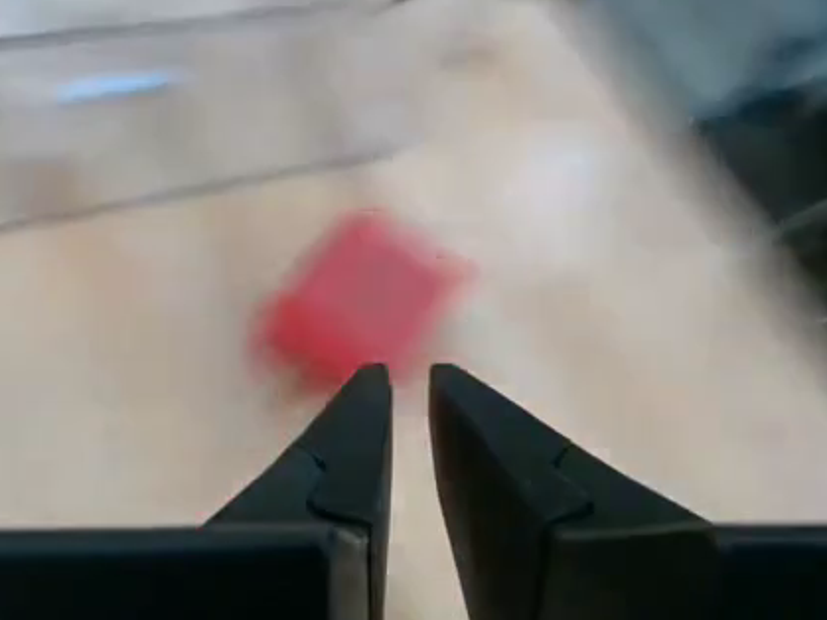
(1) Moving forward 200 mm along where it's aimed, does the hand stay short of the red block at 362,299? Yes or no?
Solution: no
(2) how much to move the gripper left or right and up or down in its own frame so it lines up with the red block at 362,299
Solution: 6 mm left, 22 mm down
